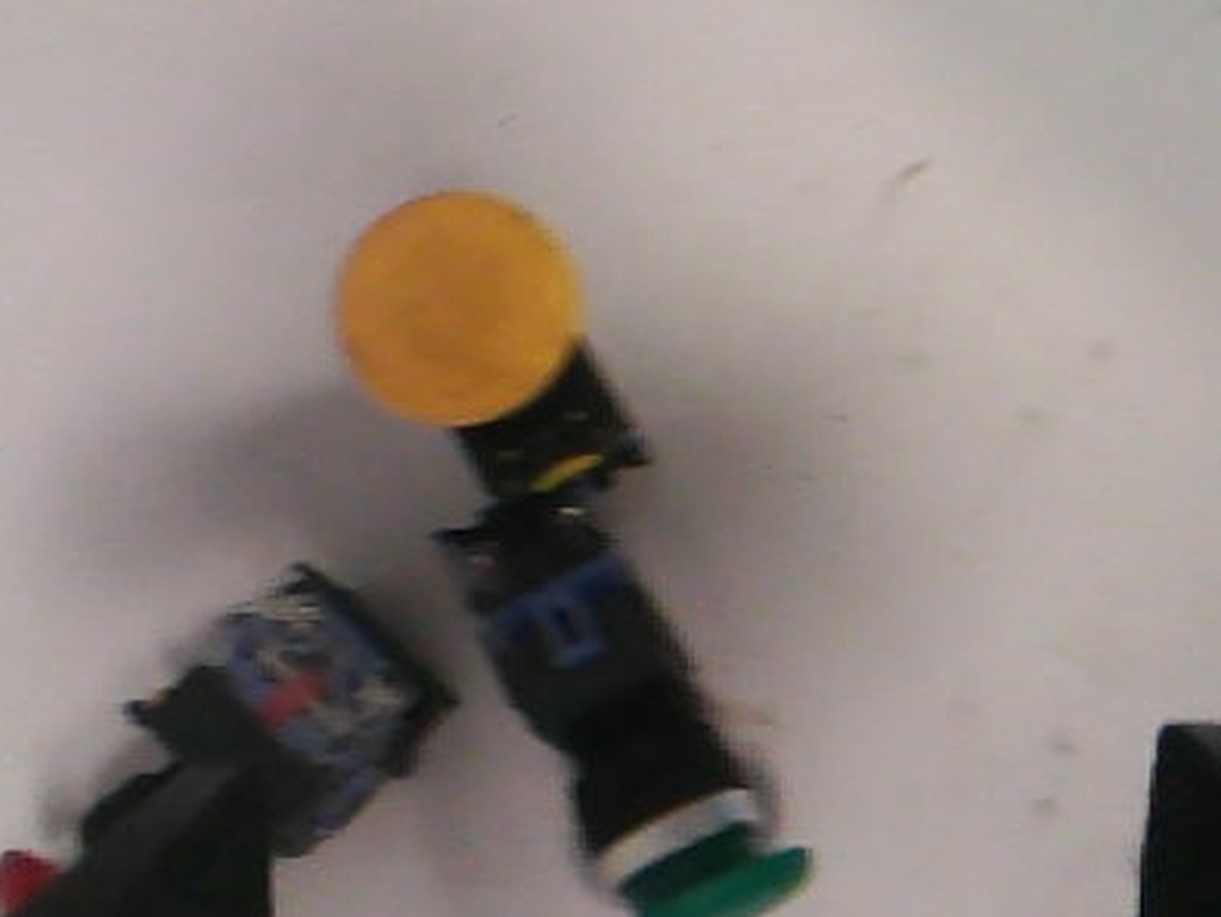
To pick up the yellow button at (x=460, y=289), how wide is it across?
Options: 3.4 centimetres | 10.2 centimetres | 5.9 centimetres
3.4 centimetres
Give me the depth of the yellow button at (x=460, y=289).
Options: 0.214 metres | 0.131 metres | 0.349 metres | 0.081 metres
0.214 metres
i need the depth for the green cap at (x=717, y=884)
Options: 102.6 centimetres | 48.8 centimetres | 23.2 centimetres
23.2 centimetres
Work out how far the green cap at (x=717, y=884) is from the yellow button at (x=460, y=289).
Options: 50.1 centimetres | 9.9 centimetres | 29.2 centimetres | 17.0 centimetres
9.9 centimetres
